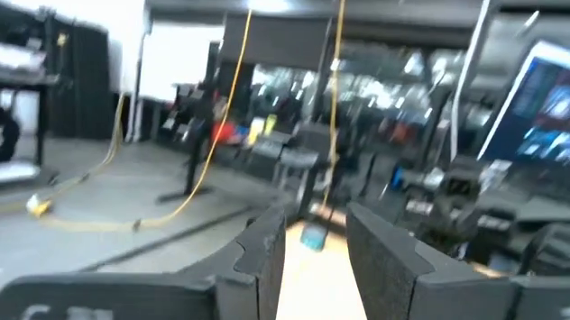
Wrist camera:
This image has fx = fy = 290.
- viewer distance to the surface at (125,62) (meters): 4.390
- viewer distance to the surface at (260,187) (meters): 4.123
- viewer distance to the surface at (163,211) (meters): 2.812
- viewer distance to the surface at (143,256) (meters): 2.059
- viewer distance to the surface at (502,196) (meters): 0.933
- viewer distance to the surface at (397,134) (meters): 3.418
